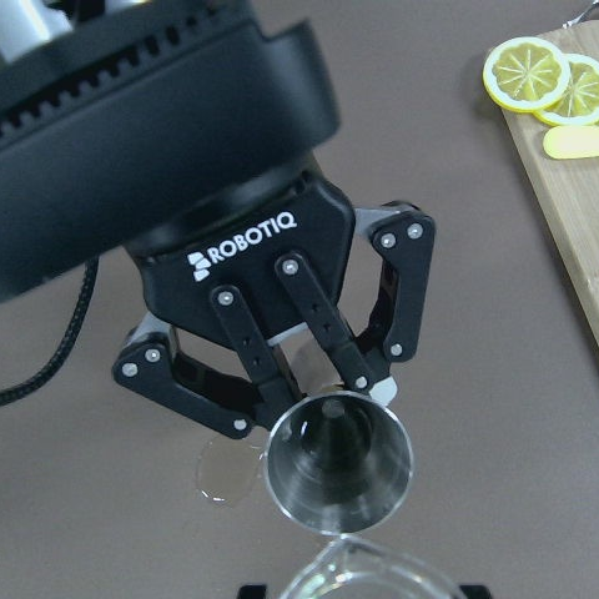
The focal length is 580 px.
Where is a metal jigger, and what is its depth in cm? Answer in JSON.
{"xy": [338, 454], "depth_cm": 21.6}
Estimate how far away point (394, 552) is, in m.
0.361
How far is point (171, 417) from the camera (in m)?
0.386
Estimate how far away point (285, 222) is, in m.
0.192
